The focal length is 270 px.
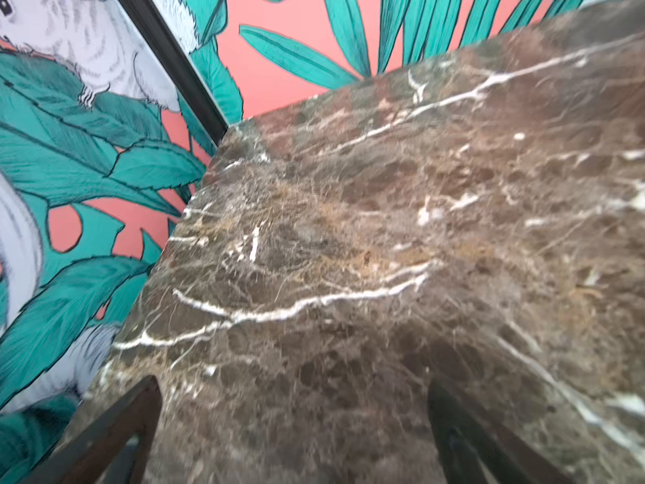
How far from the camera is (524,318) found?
15.8cm

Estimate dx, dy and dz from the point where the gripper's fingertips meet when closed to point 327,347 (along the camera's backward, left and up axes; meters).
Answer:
(-0.085, -0.014, -0.016)

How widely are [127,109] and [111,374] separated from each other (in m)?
0.307

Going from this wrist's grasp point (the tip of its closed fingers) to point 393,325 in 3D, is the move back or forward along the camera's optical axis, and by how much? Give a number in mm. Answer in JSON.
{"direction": "forward", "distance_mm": 81}

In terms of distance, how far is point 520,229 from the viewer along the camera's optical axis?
18.6 centimetres

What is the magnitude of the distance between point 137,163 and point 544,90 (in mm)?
446

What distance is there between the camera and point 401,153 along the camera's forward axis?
0.261 meters

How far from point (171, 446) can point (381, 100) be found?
36.1 cm

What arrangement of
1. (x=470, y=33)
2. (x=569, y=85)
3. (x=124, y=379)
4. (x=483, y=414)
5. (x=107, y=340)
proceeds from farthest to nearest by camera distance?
(x=470, y=33) > (x=107, y=340) > (x=569, y=85) > (x=124, y=379) > (x=483, y=414)

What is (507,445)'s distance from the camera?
0.070 meters

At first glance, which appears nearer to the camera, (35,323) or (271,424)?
(271,424)

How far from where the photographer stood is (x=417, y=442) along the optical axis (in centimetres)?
14.1

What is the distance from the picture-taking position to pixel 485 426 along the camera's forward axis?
0.247 feet

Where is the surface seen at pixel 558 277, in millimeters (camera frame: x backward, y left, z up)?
(-164, -126, -18)

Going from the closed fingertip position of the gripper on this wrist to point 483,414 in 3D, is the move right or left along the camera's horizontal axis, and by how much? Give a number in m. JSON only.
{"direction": "right", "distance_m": 0.054}

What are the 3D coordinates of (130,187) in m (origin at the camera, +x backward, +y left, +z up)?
(-0.327, 0.253, 0.067)

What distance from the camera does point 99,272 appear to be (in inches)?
11.30

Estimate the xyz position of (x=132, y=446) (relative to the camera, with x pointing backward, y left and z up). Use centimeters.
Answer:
(-7.8, 5.8, -5.8)

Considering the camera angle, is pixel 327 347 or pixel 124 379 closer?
pixel 327 347

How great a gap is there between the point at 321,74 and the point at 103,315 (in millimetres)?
421

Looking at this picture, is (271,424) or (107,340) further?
(107,340)

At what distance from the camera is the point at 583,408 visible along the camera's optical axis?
13.2 centimetres

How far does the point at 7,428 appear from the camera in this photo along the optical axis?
0.693 feet

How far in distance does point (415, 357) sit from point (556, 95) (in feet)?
0.765

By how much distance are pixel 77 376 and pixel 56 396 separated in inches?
0.84

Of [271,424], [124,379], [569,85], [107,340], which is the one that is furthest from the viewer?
[107,340]

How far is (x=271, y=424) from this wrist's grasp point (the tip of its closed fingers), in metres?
0.089
